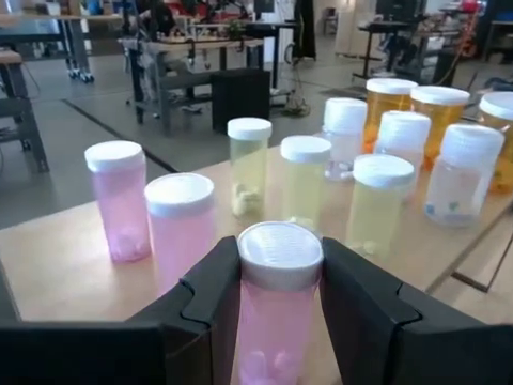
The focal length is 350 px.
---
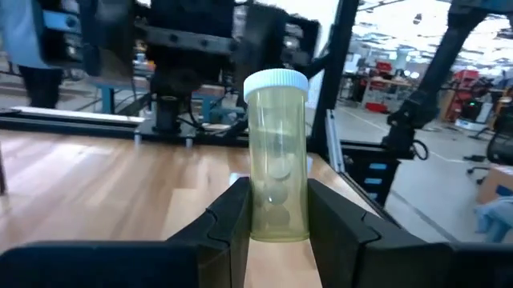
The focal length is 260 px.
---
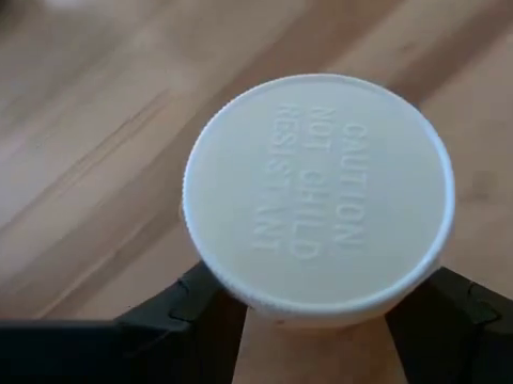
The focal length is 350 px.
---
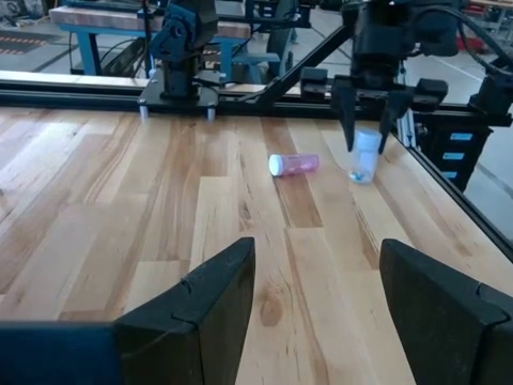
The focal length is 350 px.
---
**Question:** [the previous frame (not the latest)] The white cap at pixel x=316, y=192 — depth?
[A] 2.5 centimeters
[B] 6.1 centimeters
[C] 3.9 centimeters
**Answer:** [B]

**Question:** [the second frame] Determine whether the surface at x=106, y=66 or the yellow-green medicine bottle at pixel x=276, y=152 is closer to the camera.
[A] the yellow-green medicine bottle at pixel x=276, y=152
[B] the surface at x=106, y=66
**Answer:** [A]

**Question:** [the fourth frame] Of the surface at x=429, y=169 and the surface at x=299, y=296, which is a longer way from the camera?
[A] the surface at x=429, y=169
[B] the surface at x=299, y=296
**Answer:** [A]

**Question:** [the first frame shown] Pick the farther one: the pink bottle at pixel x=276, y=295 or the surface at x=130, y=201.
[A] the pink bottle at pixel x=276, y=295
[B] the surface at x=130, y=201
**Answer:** [B]

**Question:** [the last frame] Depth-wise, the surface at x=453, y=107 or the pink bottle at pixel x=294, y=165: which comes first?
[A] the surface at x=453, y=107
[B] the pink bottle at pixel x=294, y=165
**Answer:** [B]

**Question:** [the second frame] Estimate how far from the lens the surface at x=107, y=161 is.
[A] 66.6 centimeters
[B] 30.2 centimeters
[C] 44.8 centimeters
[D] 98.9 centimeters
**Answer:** [C]

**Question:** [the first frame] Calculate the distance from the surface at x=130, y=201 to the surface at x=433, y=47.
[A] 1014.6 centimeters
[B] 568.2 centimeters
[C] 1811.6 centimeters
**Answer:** [B]

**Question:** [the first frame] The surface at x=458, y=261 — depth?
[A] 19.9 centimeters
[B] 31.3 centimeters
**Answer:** [A]

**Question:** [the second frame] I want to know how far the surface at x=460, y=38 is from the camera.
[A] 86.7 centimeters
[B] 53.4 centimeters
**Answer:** [B]

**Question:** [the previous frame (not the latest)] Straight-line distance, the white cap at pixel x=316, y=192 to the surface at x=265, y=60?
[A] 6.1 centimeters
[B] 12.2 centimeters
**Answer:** [B]

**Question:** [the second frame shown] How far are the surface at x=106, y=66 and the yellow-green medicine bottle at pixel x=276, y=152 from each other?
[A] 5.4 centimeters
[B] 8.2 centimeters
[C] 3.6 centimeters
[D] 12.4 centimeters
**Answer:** [D]

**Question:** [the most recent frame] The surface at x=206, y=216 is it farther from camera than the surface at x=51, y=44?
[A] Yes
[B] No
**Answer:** [B]

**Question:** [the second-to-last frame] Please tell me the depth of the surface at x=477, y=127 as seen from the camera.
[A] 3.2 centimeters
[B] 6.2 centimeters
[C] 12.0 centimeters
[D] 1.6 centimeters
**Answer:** [C]

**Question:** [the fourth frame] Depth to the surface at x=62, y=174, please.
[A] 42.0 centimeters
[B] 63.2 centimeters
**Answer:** [A]

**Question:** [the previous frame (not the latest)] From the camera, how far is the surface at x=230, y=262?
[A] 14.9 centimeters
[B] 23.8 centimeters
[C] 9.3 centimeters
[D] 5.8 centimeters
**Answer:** [D]

